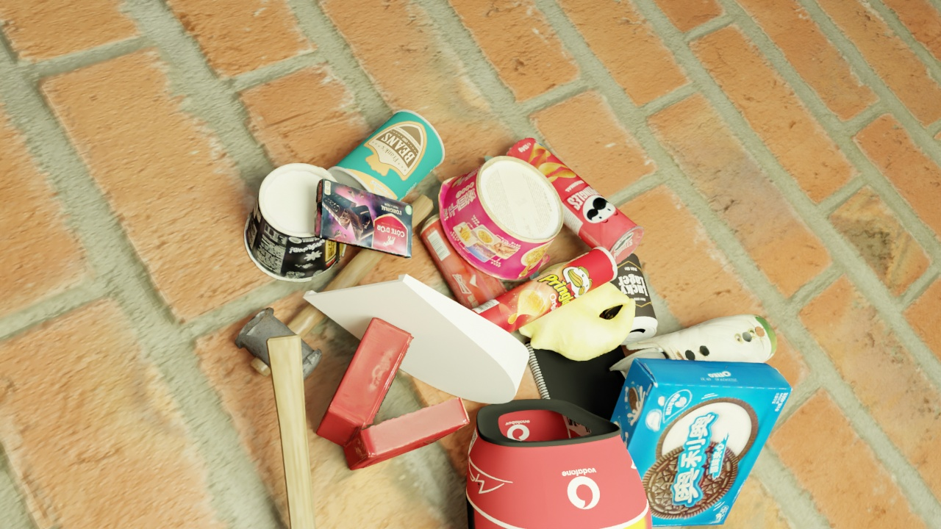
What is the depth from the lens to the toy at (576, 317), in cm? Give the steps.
Opposite edges: (537, 349), (632, 299)
True size across the view ~ 15.1 cm
Size in pixels = sqrt((632 - 537)**2 + (349 - 299)**2) = 107 px
Focal length ~ 670 px
Depth = focal length * true size / size in pixels = 670 * 15.1 / 107 = 94.6 cm
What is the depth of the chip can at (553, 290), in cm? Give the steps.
Opposite edges: (489, 321), (613, 257)
True size across the view ~ 18.6 cm
Size in pixels = sqrt((613 - 489)**2 + (321 - 257)**2) = 140 px
Depth = focal length * true size / size in pixels = 670 * 18.6 / 140 = 89.0 cm
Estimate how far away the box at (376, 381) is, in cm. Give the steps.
Opposite edges: (372, 318), (458, 429)
True size across the view ~ 16.5 cm
Size in pixels = sqrt((458 - 372)**2 + (429 - 318)**2) = 140 px
Depth = focal length * true size / size in pixels = 670 * 16.5 / 140 = 79.0 cm
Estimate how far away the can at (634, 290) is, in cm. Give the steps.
Opposite edges: (627, 257), (641, 340)
True size across the view ~ 12.5 cm
Size in pixels = sqrt((641 - 627)**2 + (340 - 257)**2) = 84 px
Depth = focal length * true size / size in pixels = 670 * 12.5 / 84 = 99.7 cm
